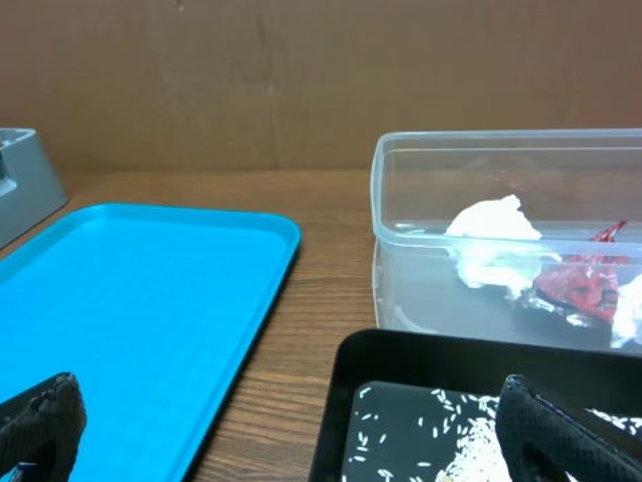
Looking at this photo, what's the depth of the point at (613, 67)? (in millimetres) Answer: 521 millimetres
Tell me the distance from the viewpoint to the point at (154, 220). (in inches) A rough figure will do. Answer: 20 inches
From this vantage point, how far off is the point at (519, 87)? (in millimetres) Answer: 543 millimetres
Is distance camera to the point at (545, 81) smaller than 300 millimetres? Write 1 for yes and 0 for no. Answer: 0
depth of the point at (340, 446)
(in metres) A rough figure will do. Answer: 0.26 metres
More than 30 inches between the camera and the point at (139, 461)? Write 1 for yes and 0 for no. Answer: 0
